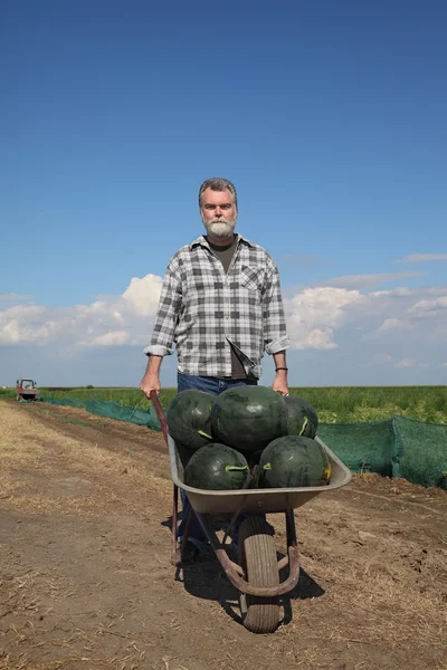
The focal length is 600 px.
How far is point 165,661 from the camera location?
9.64 ft

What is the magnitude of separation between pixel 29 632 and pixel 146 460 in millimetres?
7875

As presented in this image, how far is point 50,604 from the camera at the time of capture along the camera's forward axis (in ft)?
11.9

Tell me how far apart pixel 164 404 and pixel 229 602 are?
70.2 ft

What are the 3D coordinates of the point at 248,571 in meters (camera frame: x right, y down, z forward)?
(0.14, 1.31, 3.29)

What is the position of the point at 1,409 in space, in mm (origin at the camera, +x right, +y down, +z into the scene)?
(-11033, 3696, 29656)

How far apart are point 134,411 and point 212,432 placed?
1797cm

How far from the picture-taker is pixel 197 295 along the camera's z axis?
4.56 meters

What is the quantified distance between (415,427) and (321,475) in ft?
18.8

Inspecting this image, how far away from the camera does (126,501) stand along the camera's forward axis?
6742mm

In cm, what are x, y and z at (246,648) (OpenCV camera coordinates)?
(12, 166, 315)

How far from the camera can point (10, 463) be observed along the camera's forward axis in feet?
31.1

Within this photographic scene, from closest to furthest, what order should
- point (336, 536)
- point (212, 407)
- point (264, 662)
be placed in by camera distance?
point (264, 662) < point (212, 407) < point (336, 536)

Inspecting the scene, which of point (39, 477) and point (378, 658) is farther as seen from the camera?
point (39, 477)

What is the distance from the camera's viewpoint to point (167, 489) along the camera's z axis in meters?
7.59

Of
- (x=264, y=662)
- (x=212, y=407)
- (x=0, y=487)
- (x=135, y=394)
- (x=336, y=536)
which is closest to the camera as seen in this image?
(x=264, y=662)

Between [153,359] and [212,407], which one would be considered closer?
[212,407]

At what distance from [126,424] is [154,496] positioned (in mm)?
14028

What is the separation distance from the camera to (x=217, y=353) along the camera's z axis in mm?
4500

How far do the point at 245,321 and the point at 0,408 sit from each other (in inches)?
1151

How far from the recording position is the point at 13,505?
637cm

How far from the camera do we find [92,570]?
430 cm

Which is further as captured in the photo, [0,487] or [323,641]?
[0,487]
